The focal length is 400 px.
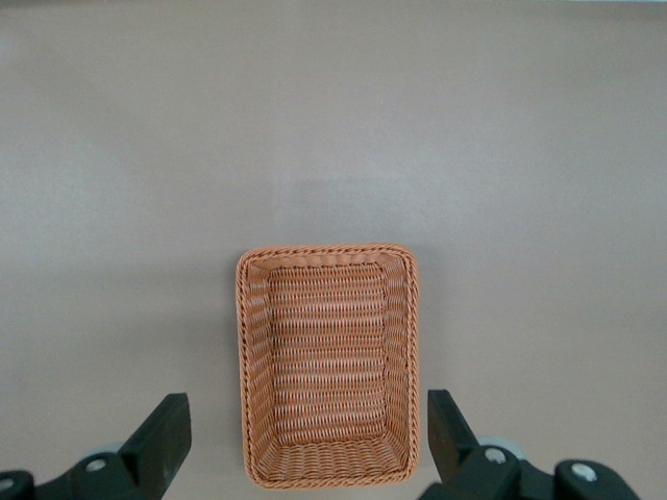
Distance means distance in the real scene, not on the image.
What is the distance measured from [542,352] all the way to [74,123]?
0.78 meters

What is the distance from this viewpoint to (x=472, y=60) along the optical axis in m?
0.59

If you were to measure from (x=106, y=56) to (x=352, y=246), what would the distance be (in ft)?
1.47

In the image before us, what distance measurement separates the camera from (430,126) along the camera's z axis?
591 millimetres

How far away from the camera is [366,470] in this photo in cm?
56.5

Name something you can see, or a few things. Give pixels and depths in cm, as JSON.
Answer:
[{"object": "basket", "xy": [328, 365], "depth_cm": 60.8}]

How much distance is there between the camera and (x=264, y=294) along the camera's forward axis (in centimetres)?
59.0

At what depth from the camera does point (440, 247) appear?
60.3cm

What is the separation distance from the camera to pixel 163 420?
0.416 ft

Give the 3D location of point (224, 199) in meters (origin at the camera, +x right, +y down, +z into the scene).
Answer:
(-0.164, -0.077, 0.593)

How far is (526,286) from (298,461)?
1.405ft

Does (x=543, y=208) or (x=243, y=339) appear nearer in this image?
(x=243, y=339)

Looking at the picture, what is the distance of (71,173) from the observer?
23.09 inches

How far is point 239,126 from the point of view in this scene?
1.924 ft

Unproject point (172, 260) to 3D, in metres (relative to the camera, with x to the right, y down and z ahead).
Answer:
(-0.243, 0.014, 0.598)

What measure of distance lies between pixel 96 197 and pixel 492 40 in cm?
62.5

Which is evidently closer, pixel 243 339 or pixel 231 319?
pixel 243 339

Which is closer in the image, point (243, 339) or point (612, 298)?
point (243, 339)
